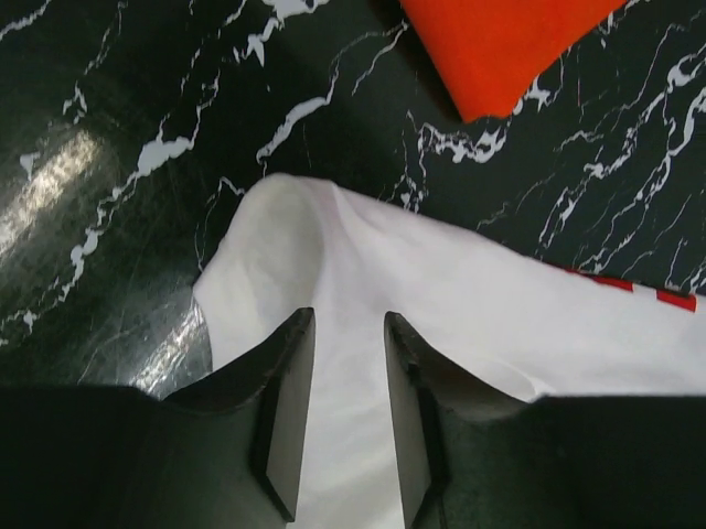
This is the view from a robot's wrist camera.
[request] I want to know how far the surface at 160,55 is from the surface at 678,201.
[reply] 408 millimetres
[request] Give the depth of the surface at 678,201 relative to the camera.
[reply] 366 millimetres
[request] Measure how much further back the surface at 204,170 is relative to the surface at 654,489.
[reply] 183 millimetres
